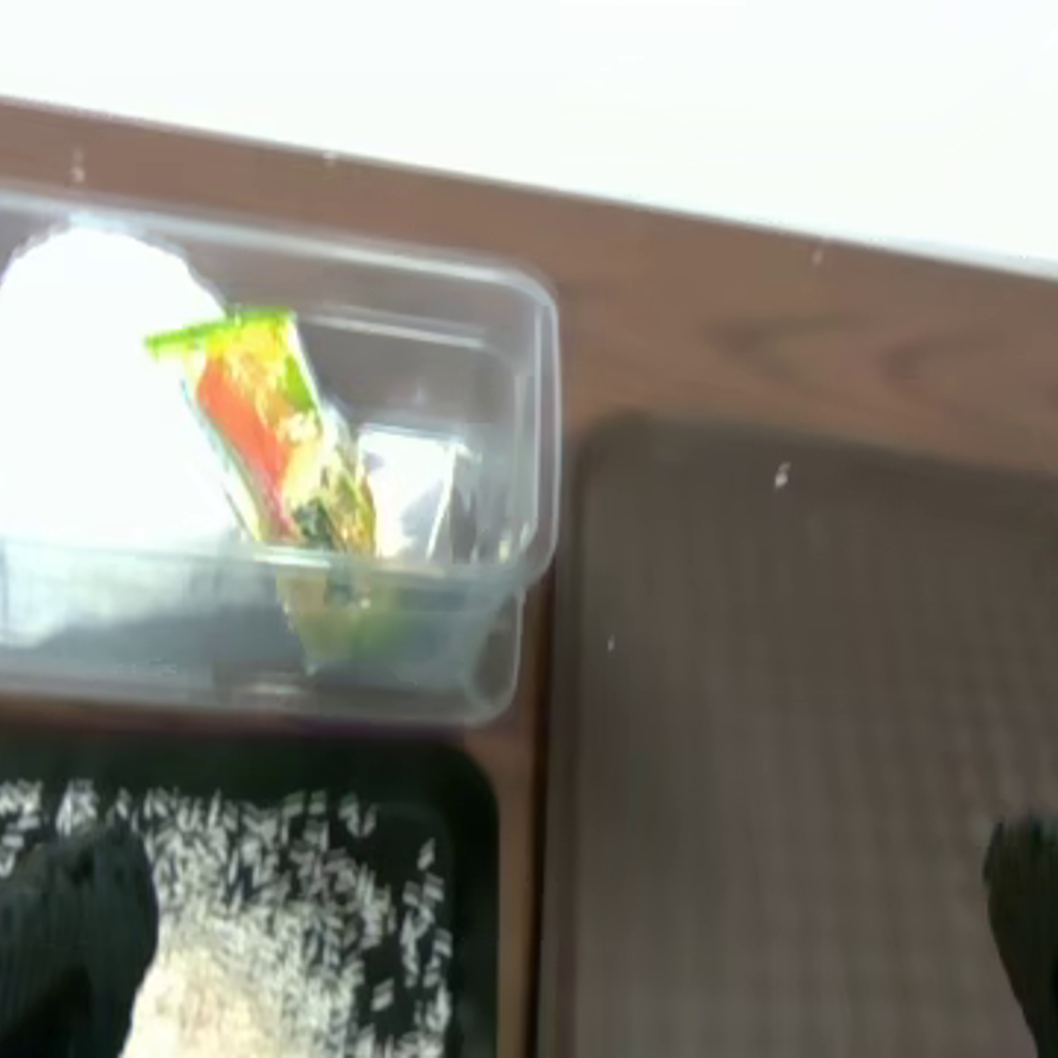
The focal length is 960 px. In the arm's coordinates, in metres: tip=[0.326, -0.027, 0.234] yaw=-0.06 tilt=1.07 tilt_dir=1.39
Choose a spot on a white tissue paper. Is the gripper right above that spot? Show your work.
White tissue paper: pixel (130, 542)
Where the gripper would land: below the image
Gap right in the image: about -0.091 m
Gap up in the image: about 0.120 m
Image right, in the arm's axes = (cos(yaw), sin(yaw)) = (cos(-0.06), sin(-0.06)) = (0.998, -0.060)
Image up, in the arm's axes = (-sin(yaw), cos(yaw)) = (0.060, 0.998)
Move = gap right * image right + gap up * image up = -0.091 * (0.998, -0.060) + 0.120 * (0.060, 0.998) = (-0.084, 0.125) m
New position = tip + move = (0.326, -0.027) + (-0.084, 0.125) = (0.242, 0.098) m
Distance to move = sqrt((-0.084)^2 + 0.125^2) = 0.151 m
Lined up (within 0.02 m)? 0.151 >= 0.02, so no
